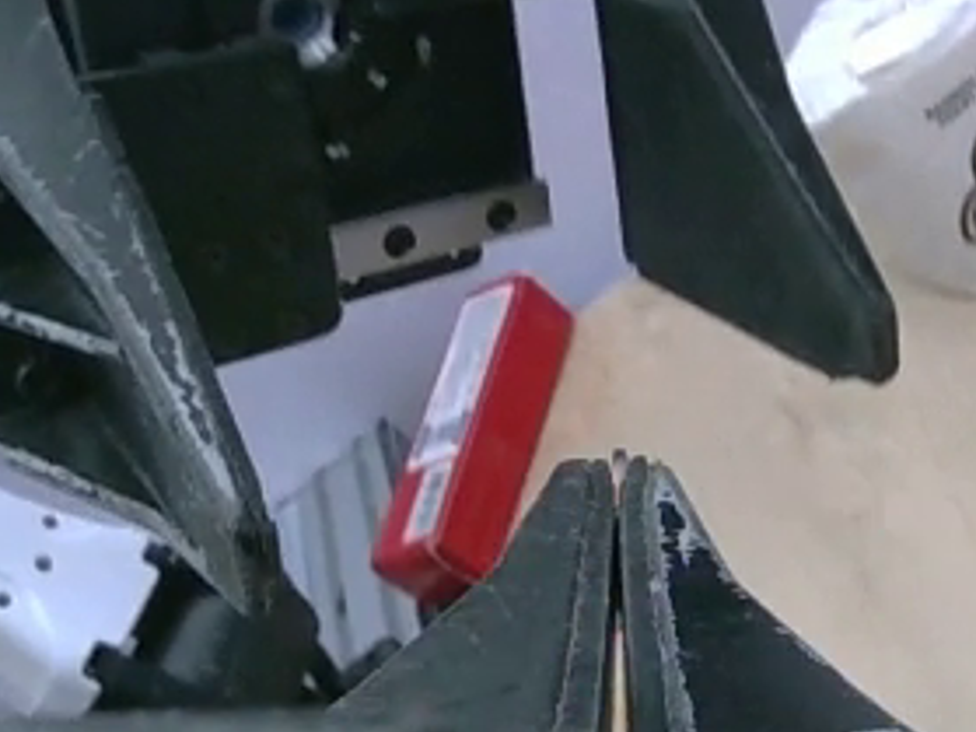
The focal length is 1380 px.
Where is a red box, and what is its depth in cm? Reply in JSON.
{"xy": [477, 436], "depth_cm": 68.6}
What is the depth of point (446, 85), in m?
0.240
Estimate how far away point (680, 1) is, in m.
0.205
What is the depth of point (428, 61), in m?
0.237
